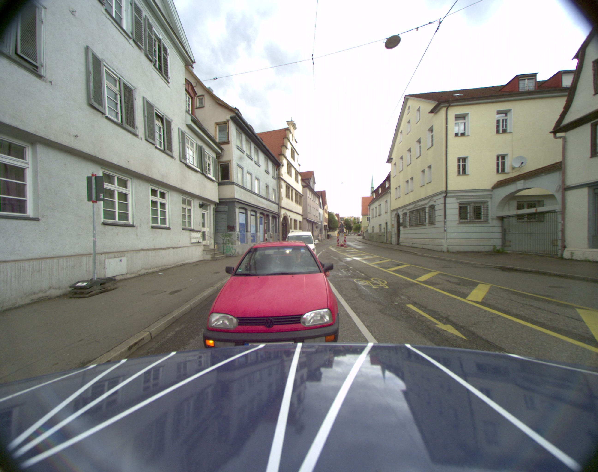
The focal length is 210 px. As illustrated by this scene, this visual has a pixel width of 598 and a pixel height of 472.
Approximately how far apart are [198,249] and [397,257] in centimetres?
1277

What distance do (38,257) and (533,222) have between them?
24.4 meters

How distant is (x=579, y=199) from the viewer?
32.6 feet

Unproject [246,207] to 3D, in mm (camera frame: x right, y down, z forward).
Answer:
(-4036, -2288, 15759)

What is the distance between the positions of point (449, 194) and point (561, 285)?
33.7ft

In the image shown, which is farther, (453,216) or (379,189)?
(379,189)

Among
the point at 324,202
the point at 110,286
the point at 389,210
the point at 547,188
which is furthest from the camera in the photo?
the point at 324,202

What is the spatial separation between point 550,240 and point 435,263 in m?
10.6

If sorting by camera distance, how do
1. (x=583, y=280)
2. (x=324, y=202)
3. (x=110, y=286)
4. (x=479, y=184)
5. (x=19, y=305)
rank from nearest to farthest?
1. (x=19, y=305)
2. (x=110, y=286)
3. (x=583, y=280)
4. (x=479, y=184)
5. (x=324, y=202)

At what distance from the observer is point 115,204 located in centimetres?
671

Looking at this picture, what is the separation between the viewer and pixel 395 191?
25.8 m

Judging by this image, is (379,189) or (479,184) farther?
(379,189)

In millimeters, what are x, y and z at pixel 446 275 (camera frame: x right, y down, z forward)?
(5638, 1436, 8119)

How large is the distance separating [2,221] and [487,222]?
22371 millimetres

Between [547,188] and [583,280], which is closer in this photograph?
[583,280]

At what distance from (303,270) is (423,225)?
60.0 feet

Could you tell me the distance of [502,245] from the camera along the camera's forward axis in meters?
14.9

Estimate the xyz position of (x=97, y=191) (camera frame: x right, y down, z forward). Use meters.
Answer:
(-4.96, -1.14, 5.14)

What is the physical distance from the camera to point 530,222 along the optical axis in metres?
15.1

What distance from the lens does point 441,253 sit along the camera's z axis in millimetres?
15507

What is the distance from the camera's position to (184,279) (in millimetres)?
7531

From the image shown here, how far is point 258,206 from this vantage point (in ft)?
59.4

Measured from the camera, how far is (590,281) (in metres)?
6.72
